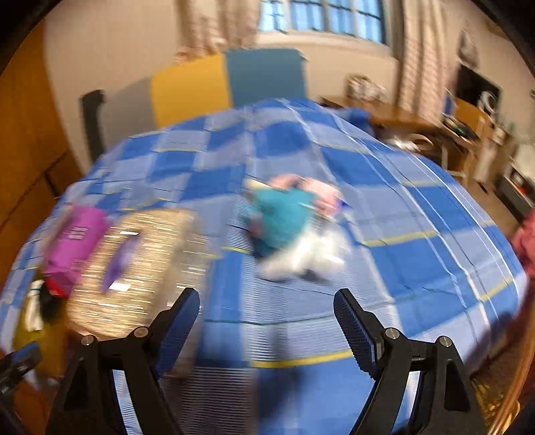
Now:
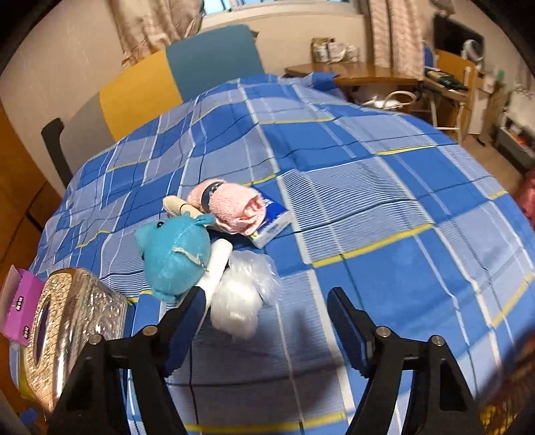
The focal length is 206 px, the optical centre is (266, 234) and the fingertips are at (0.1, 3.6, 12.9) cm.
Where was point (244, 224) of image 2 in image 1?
[325, 207]
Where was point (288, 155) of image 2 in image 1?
[339, 172]
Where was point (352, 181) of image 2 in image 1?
[384, 198]
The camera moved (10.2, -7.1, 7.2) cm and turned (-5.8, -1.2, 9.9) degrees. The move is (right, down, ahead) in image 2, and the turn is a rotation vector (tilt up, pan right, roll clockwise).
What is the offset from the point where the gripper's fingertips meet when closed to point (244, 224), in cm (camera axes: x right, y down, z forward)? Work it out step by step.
Match in image 1: (325, 207)
Lens distortion: small
Corrected for the turn = (325, 207) rotated by (5.8, 1.2, -9.9) degrees = (323, 175)
Shift in x = 323 - 244 = 79 px
Pixels from centre = 323 - 266 = 57 px
Depth = (focal length * move right - pixels from centre * move ahead) / shift = (206 * 10.2 - 57 * 7.2) / 79 = (2101.2 - 410.4) / 79 = 1690.8 / 79 = 21.4 cm
Right of the camera = (x - centre x) * depth / focal length = (244 - 266) * 21.4 / 206 = -2.3 cm
Down from the camera = (y - centre y) * depth / focal length = (224 - 234) * 21.4 / 206 = -1.0 cm
From the fingertips = (right, down, depth) - fingertips = (-2.3, -1.0, 21.4) - (0.1, 3.6, 12.9) = (-2.4, -4.6, 8.5) cm
If I closed now, would that point be between the fingertips? no
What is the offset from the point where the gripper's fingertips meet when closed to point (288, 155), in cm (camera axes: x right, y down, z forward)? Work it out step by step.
Match in image 1: (339, 172)
Lens distortion: too large to triangulate
Depth by eye: about 32.8 cm
Right of the camera: about 3.8 cm
Down from the camera: about -13.2 cm
From the fingertips = (right, down, depth) - fingertips = (3.8, -13.2, 32.8) - (0.1, 3.6, 12.9) = (3.7, -16.8, 19.9) cm
If I closed now, would that point be between the fingertips? no
